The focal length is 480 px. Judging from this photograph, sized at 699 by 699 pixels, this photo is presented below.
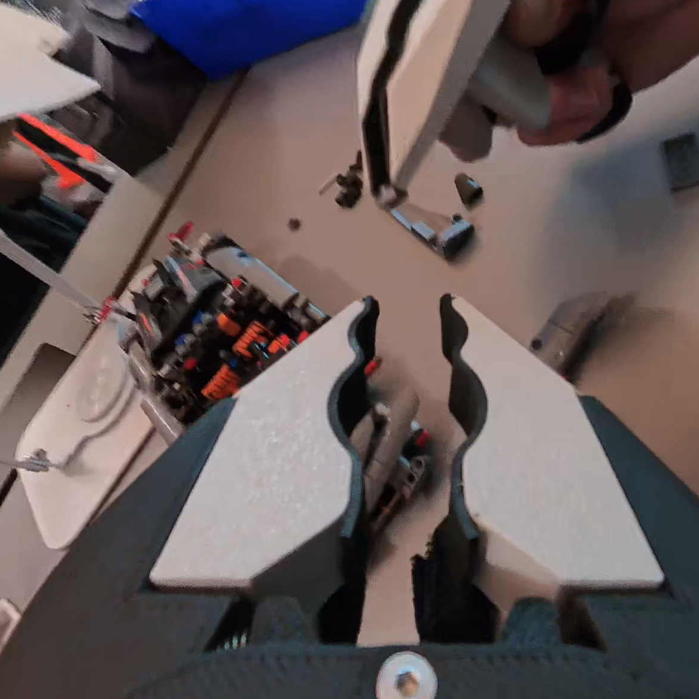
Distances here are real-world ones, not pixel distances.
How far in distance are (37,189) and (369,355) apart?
1229 mm

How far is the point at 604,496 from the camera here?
6.9 cm

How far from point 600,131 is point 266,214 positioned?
28.5 centimetres

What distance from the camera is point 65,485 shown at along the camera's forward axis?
430 mm

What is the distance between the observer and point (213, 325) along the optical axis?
306 mm

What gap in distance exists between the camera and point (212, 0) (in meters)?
0.50

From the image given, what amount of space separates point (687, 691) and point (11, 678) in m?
0.07

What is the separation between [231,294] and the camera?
322mm

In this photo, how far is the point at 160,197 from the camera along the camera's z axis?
0.57 meters

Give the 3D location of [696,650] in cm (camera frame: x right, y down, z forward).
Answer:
(4.0, 3.5, 5.1)

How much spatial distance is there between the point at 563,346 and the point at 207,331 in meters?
0.20

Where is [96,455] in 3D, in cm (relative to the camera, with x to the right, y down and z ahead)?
(-20.1, 8.5, 42.2)

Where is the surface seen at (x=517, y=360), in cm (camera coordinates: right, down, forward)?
(3.7, 0.2, 10.0)

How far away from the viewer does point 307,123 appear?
17.84 inches

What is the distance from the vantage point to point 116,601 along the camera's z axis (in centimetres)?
6.5

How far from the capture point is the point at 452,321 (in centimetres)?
12.4

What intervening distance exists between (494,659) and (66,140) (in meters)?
2.58
